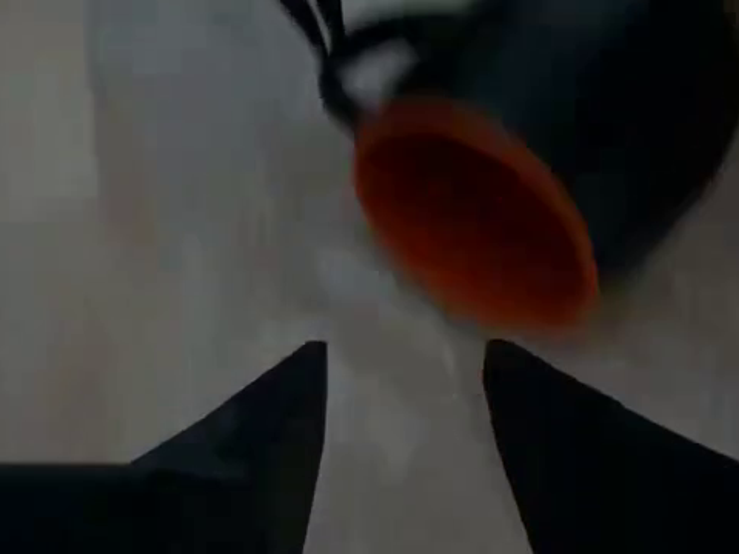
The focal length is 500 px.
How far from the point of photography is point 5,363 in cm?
17.8

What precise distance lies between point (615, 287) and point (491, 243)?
56 millimetres

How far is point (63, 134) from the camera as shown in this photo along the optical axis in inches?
8.49

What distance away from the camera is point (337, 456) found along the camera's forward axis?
17.3 cm

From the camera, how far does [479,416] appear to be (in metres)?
0.181

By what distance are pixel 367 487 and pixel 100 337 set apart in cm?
11.2

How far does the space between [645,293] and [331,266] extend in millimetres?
127

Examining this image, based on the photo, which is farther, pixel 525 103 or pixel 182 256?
pixel 182 256

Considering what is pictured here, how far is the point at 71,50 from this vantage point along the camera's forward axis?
23.1 centimetres

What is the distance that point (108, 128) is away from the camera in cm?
21.8

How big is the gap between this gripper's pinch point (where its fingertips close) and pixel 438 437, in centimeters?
8.0

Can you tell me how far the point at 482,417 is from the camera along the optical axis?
181mm

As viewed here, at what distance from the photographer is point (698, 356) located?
7.65 inches

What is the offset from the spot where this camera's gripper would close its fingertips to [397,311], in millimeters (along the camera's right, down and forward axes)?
(4, -6, 85)

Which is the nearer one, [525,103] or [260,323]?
[525,103]

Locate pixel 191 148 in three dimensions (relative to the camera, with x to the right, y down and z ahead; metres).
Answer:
(-0.078, -0.056, 0.216)

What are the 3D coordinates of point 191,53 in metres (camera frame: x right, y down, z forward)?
(-0.085, -0.107, 0.234)

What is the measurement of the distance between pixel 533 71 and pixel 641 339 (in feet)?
0.379

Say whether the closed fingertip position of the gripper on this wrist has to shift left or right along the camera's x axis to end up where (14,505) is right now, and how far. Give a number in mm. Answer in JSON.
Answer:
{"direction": "left", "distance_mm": 31}

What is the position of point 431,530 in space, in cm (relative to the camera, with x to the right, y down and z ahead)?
(2.1, 8.5, 16.6)

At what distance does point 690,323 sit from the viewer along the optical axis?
0.199m

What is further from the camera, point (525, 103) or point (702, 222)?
point (702, 222)

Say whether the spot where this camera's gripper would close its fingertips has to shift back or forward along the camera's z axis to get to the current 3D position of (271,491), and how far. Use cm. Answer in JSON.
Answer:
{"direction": "back", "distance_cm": 4.8}

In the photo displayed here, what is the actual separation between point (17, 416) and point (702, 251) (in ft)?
0.896
